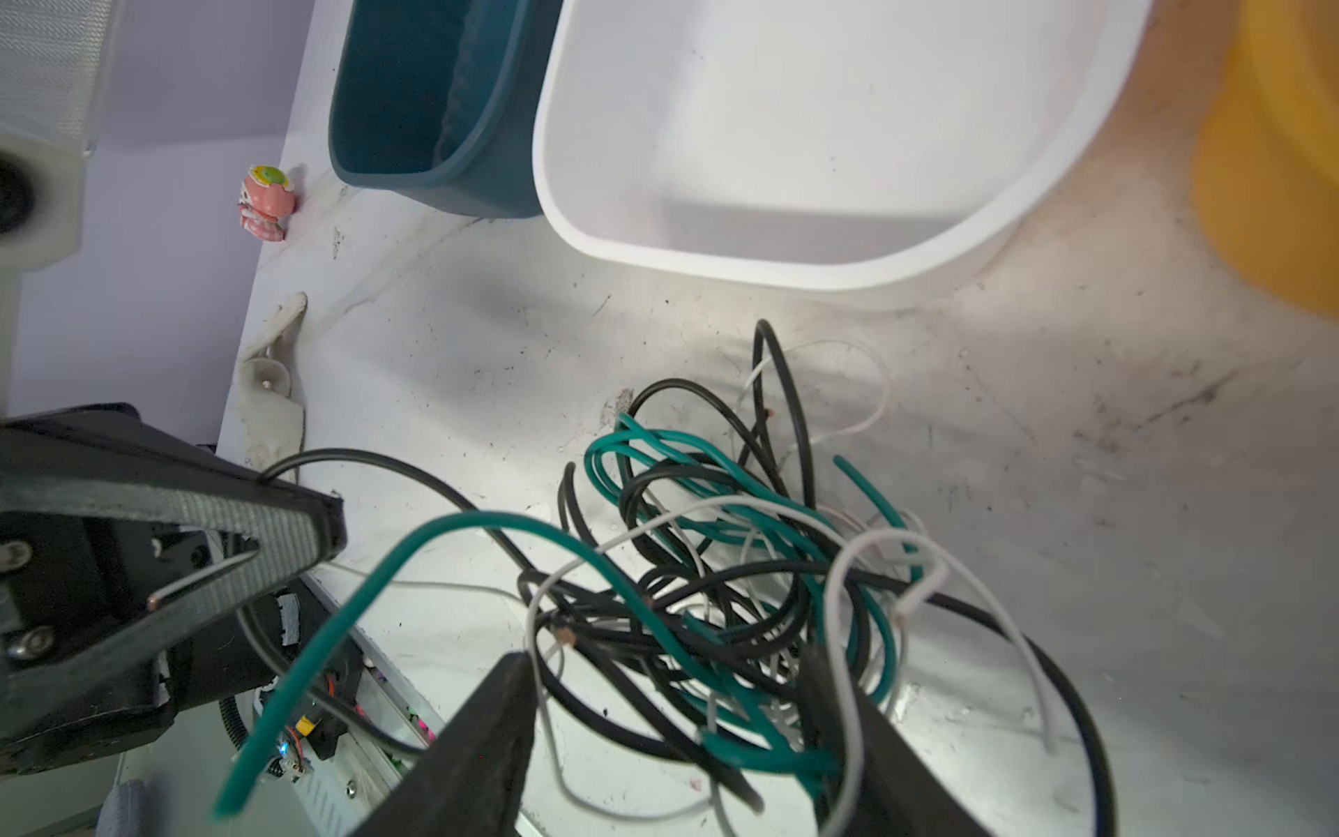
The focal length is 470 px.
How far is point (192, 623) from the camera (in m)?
0.122
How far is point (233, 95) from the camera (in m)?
0.487
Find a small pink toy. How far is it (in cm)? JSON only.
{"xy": [267, 201], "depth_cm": 42.5}
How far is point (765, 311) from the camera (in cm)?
18.7
